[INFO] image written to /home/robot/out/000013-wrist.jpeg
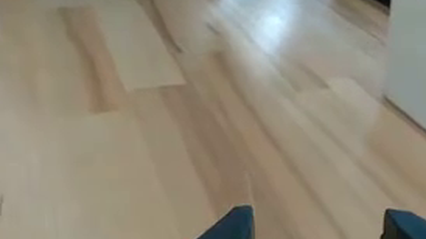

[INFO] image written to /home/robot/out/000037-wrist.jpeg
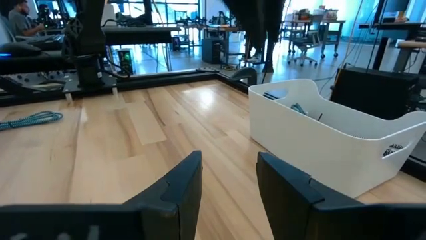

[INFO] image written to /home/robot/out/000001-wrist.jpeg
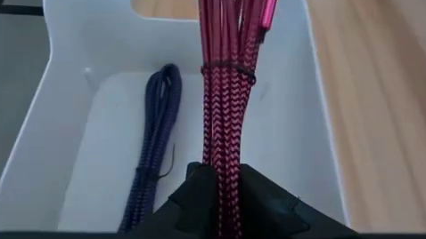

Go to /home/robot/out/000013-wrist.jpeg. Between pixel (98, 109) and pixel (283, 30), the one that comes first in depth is pixel (98, 109).
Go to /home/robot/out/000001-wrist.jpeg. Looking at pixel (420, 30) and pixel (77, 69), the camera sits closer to pixel (77, 69).
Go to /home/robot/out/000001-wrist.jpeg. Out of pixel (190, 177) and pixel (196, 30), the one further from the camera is pixel (196, 30).
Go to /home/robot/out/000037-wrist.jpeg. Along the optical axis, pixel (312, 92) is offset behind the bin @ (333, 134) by 167 millimeters.
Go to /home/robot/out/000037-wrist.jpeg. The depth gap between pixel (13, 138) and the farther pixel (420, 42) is 1552 millimeters.
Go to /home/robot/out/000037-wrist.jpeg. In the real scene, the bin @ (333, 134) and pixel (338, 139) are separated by 7 millimeters, point to point.
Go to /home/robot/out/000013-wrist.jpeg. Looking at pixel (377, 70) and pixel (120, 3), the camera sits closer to pixel (377, 70).
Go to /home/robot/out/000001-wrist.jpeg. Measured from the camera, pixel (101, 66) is 196 millimeters away.
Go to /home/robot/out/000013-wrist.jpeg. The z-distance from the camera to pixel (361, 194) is 258 millimeters.
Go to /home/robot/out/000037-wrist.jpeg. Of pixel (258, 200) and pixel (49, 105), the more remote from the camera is pixel (49, 105).
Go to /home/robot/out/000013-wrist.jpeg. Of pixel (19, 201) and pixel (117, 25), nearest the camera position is pixel (19, 201).
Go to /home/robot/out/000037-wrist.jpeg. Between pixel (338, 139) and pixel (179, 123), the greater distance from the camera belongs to pixel (179, 123).
